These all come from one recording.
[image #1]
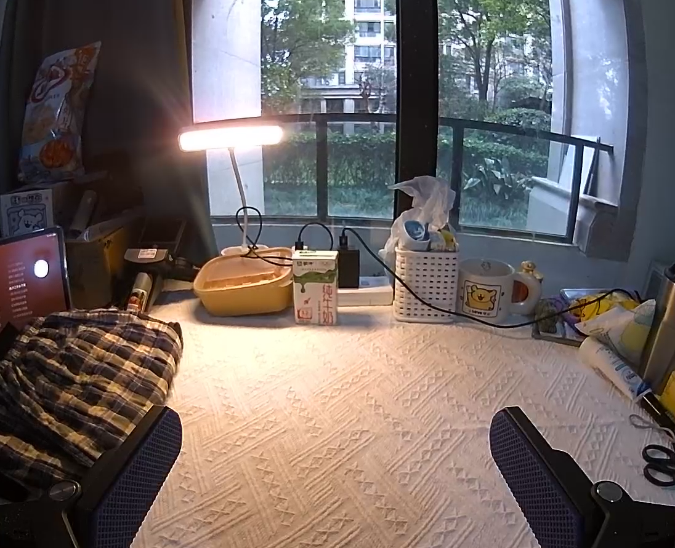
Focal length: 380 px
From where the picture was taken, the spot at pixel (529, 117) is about 2.26 metres away.
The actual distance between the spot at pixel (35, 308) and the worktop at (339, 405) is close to 0.49 metres.
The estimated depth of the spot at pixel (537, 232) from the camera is 2.05 metres.
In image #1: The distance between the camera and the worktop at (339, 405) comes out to 0.39 metres.
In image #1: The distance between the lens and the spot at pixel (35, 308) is 0.46 metres.
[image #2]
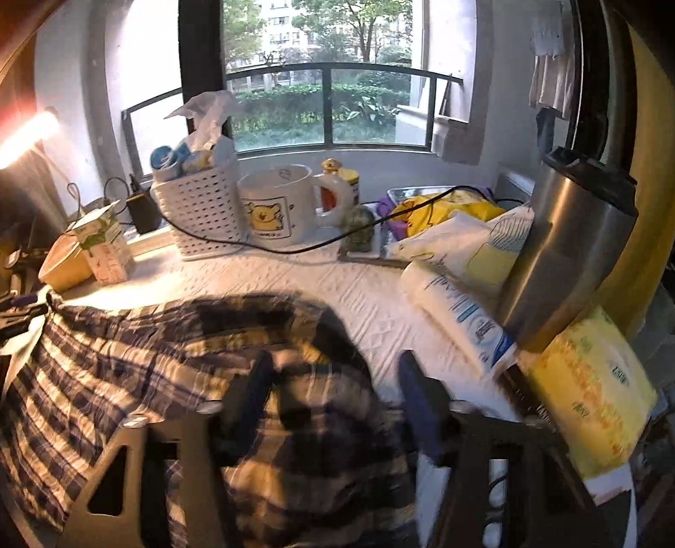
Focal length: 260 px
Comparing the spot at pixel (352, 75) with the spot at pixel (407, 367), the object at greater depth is the spot at pixel (352, 75).
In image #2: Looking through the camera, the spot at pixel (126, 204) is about 0.29 metres away.
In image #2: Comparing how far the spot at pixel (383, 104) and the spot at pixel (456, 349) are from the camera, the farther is the spot at pixel (383, 104).
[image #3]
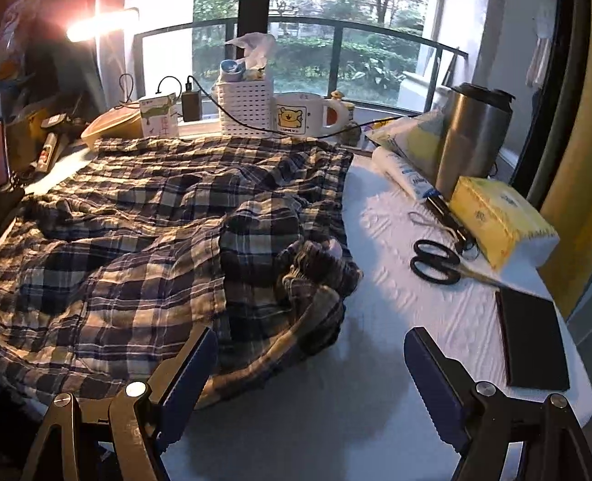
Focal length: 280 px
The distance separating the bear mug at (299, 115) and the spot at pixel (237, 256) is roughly 0.35 metres.
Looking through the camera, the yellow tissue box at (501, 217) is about 0.23 metres away.
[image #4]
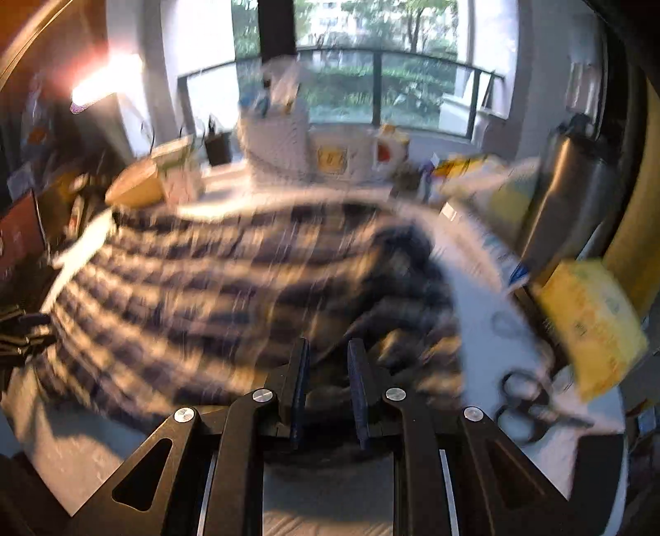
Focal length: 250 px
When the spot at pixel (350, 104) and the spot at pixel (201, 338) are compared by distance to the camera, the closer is the spot at pixel (201, 338).
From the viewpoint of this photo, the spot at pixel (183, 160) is 0.31 metres away.
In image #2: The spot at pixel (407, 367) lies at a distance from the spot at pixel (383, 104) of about 1.99 metres.
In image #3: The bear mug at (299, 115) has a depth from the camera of 0.46 metres.
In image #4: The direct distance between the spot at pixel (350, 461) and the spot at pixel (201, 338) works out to 0.12 metres.
